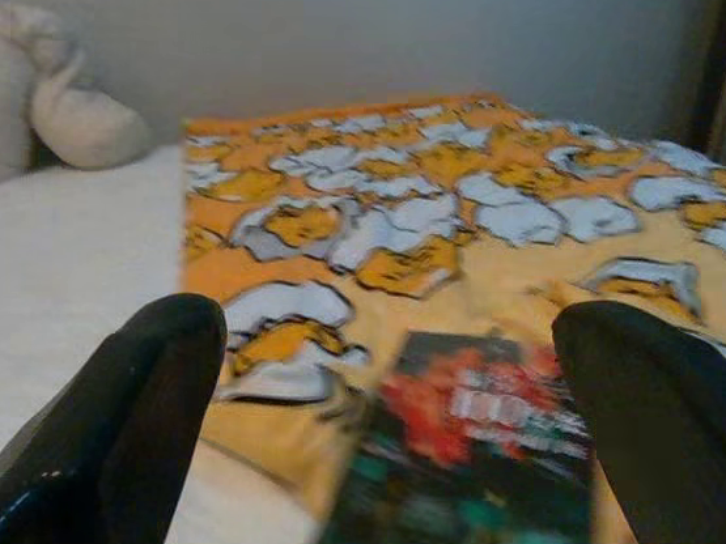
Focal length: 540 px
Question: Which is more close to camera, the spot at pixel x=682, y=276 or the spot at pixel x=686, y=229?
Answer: The spot at pixel x=682, y=276.

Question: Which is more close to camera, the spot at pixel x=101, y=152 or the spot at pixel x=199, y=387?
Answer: The spot at pixel x=199, y=387.

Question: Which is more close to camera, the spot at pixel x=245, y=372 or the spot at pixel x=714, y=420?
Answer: The spot at pixel x=714, y=420.

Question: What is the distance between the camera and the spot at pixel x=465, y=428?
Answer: 32.9 cm.

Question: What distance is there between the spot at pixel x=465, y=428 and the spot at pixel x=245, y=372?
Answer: 17.9 cm.

